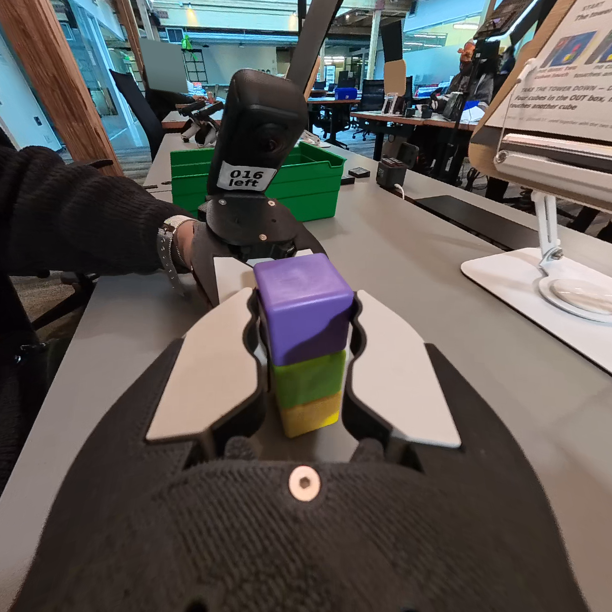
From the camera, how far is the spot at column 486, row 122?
11 in

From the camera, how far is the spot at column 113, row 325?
11 in

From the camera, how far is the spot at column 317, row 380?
6 in

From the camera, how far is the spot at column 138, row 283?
13 in

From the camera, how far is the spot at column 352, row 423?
3 in

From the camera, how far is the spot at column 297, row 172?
16 in

